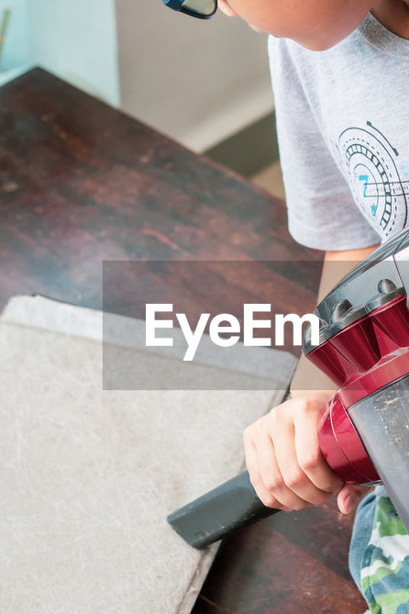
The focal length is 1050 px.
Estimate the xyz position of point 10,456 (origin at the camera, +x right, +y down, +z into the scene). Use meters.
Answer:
(-0.19, 0.15, 1.02)

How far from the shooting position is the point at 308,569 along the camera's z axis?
0.98m

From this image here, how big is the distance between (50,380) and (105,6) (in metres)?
0.93

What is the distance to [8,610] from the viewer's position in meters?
0.91

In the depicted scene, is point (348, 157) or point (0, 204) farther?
point (0, 204)

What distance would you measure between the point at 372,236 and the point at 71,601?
0.46m

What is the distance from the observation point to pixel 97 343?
1126 millimetres

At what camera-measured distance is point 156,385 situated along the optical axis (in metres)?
1.09

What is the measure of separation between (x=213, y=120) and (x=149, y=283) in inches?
40.0

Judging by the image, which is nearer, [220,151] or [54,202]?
[54,202]

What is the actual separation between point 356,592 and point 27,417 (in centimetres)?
36

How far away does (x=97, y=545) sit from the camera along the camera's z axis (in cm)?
96

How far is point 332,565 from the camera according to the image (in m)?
0.99

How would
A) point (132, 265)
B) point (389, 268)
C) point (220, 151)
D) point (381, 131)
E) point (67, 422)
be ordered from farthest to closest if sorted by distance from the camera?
point (220, 151) > point (132, 265) > point (67, 422) > point (381, 131) > point (389, 268)

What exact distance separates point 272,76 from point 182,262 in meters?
0.33

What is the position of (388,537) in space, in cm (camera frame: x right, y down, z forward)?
(16, 20, 91)

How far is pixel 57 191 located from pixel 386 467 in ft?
2.44

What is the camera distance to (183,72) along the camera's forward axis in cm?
203

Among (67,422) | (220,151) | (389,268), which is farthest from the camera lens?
(220,151)

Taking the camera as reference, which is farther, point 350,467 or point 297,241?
point 297,241

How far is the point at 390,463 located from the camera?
0.73 meters

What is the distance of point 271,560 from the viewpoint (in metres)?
0.99

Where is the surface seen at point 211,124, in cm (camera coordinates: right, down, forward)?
(1, -38, 219)
